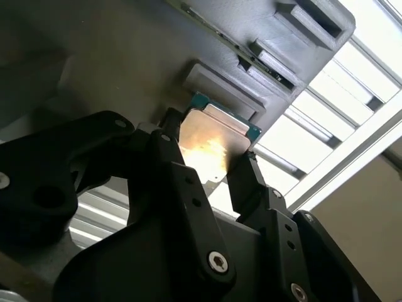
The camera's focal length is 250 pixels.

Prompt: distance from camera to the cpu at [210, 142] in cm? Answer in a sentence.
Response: The estimated depth of the cpu at [210, 142] from the camera is 14.5 centimetres.

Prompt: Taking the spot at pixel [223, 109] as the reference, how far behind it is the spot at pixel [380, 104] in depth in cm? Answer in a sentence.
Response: The depth of the spot at pixel [380, 104] exceeds that of the spot at pixel [223, 109] by 5.1 centimetres.

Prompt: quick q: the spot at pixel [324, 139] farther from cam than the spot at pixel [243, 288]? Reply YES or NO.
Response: YES

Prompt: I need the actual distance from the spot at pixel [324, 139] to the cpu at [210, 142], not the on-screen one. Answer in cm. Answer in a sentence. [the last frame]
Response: Taking depth into account, the spot at pixel [324, 139] and the cpu at [210, 142] are 11.4 centimetres apart.

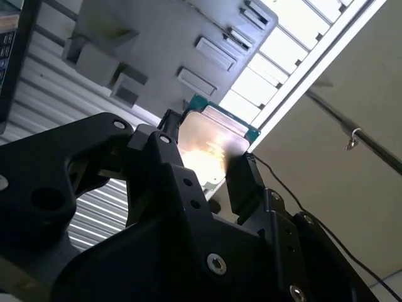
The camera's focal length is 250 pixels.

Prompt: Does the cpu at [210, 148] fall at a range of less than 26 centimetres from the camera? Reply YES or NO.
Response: YES

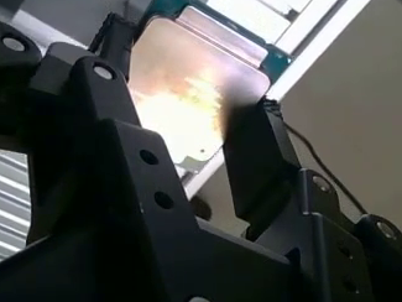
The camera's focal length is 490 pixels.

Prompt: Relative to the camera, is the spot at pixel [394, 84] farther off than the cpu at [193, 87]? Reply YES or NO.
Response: YES

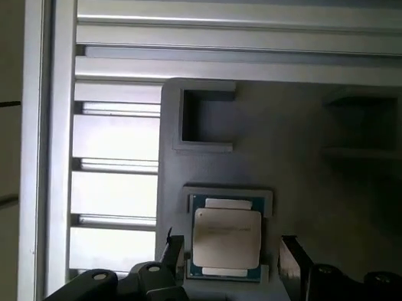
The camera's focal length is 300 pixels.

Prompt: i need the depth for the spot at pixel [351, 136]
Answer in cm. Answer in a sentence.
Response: The spot at pixel [351, 136] lies at roughly 19.7 centimetres from the camera.

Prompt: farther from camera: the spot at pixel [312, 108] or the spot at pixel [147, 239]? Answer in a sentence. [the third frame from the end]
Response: Between the spot at pixel [147, 239] and the spot at pixel [312, 108], the one that lies farther from the camera is the spot at pixel [312, 108].

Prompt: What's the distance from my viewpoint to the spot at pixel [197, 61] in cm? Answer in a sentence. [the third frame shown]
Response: The camera sees the spot at pixel [197, 61] at a depth of 13.7 centimetres.

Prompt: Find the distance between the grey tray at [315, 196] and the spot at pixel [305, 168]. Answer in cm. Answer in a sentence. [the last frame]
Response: The estimated distance from the spot at pixel [305, 168] to the grey tray at [315, 196] is 2.0 centimetres.

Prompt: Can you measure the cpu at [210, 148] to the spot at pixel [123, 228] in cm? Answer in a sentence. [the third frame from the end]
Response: In the real scene, the cpu at [210, 148] and the spot at pixel [123, 228] are separated by 45.0 centimetres, point to point.

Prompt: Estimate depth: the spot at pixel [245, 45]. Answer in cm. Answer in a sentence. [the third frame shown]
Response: The z-distance from the camera to the spot at pixel [245, 45] is 13.6 centimetres.

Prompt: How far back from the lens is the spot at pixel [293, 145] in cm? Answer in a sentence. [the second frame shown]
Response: The camera is separated from the spot at pixel [293, 145] by 136.2 centimetres.

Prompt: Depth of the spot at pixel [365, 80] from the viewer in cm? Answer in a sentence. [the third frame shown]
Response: The range from the camera to the spot at pixel [365, 80] is 133.7 centimetres.

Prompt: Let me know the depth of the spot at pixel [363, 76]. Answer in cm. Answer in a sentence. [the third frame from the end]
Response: The image puts the spot at pixel [363, 76] at a depth of 119.8 centimetres.

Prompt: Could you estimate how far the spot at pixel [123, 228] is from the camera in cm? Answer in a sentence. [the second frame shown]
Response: The depth of the spot at pixel [123, 228] is 52.7 centimetres.

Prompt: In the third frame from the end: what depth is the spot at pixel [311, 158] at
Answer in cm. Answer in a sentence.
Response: The camera is separated from the spot at pixel [311, 158] by 140.7 centimetres.

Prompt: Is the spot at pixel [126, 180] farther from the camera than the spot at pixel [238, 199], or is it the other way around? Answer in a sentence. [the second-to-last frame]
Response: Of the spot at pixel [126, 180] and the spot at pixel [238, 199], the one with the larger depth is the spot at pixel [238, 199].

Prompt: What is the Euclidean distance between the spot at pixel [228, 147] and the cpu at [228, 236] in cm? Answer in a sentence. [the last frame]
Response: In the real scene, the spot at pixel [228, 147] and the cpu at [228, 236] are separated by 5.9 centimetres, point to point.

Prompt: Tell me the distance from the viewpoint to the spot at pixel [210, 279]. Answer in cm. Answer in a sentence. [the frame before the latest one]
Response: The spot at pixel [210, 279] appears at a camera distance of 7.1 centimetres.

